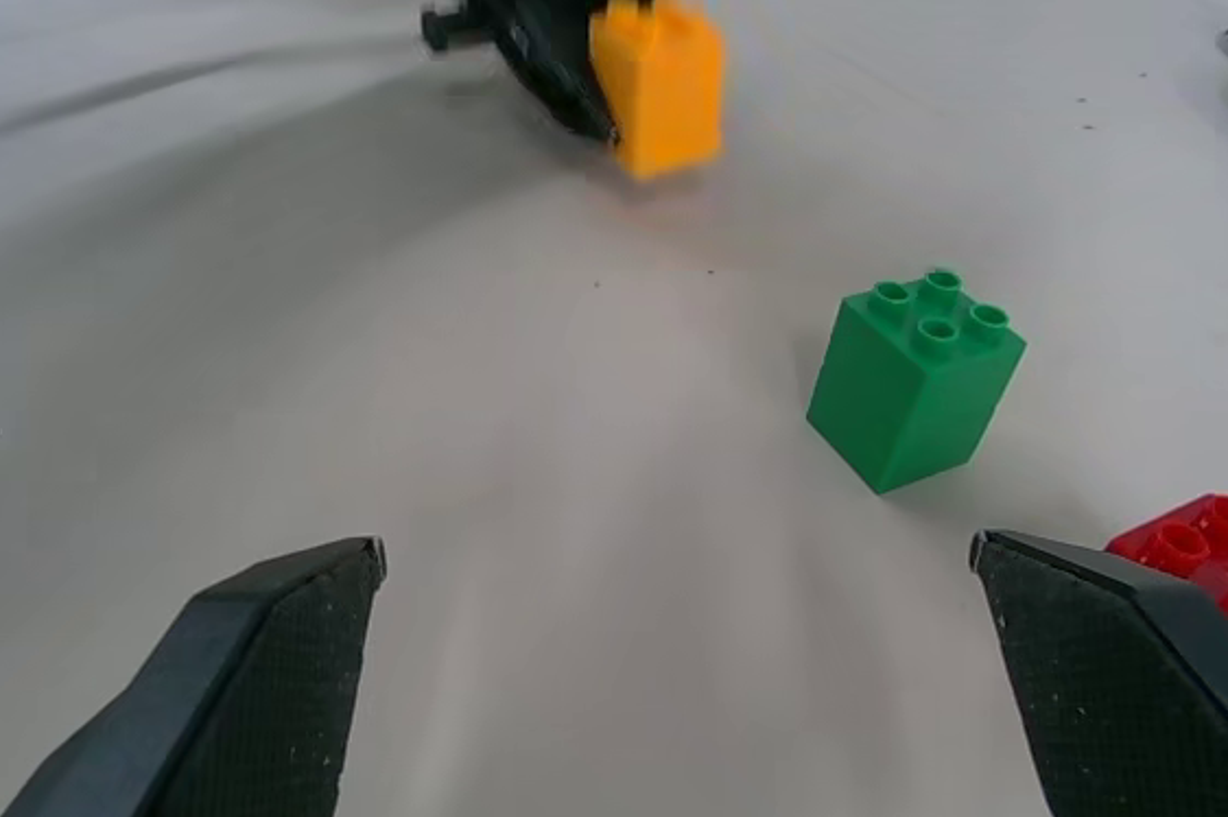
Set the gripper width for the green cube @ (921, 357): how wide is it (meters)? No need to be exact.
0.04 m
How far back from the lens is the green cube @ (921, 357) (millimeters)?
199 mm
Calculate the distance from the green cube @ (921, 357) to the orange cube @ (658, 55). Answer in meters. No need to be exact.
0.13 m
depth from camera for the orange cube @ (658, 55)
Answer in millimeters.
256 mm
